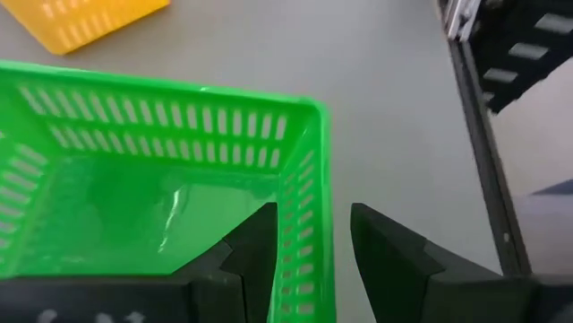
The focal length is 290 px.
(1) Give the depth of pixel x=141, y=173 relative to the camera. (Unit: cm)
Solution: 16.1cm
(2) Which one is farther, camera-wise: pixel x=504, y=206 or pixel x=167, y=222?
Solution: pixel x=504, y=206
(3) Pixel x=338, y=135 from pixel x=38, y=83, distance, in cm?
Solution: 15.0cm
(4) Please determine how far apart pixel x=141, y=173 and pixel x=268, y=88 are. (Unit: cm)
Solution: 9.3cm
